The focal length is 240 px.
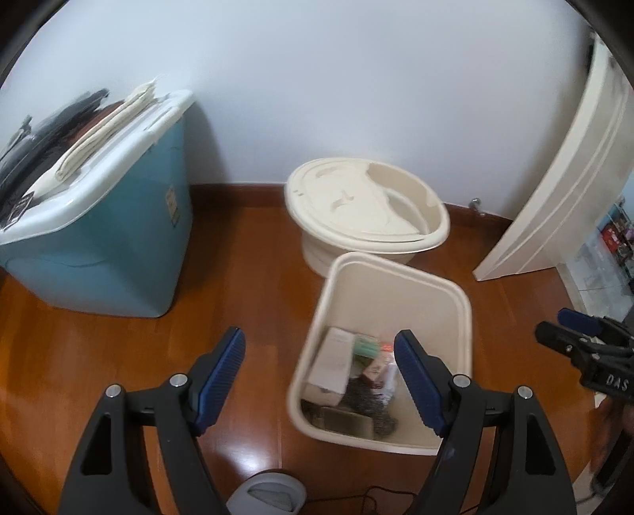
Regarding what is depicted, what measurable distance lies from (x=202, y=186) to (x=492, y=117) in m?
0.91

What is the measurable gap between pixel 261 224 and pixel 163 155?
14.49 inches

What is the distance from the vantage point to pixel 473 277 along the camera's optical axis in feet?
2.27

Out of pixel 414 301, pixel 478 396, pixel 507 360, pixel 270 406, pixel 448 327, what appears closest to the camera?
pixel 478 396

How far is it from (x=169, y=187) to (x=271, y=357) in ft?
1.37

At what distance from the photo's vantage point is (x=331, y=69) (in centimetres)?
41.8

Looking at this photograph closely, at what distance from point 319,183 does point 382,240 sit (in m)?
0.20

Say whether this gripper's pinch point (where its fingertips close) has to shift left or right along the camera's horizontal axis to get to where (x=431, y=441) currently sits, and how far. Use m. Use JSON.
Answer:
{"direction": "right", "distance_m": 0.144}

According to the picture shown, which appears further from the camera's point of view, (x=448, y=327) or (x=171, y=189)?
(x=171, y=189)

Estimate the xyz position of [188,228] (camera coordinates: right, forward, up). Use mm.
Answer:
(-355, 605, 108)

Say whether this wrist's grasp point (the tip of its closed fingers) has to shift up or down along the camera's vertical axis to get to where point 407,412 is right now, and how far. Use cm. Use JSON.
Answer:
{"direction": "down", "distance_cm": 20.4}

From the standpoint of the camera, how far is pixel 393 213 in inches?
19.13

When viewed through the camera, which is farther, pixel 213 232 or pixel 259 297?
pixel 213 232

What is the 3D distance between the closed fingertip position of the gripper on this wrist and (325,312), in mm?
153

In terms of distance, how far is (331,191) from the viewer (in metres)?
0.51

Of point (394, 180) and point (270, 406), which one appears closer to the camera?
point (270, 406)

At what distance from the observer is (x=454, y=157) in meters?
0.61

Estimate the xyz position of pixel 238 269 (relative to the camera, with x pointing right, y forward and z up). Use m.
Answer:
(-0.194, 0.591, -0.006)

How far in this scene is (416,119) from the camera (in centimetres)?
51.9

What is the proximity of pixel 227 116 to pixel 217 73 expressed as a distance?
12.3cm

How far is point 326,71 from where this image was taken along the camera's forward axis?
0.42m

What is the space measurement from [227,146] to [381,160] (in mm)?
430

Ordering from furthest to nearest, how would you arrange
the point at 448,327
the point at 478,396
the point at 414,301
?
the point at 414,301, the point at 448,327, the point at 478,396

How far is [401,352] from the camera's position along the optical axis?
10.5cm

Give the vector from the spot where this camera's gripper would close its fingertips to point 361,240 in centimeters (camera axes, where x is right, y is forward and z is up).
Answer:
(8.1, 29.9, 8.3)

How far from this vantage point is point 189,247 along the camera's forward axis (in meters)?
0.61

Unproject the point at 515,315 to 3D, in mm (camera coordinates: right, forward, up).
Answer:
(693, 624, -167)
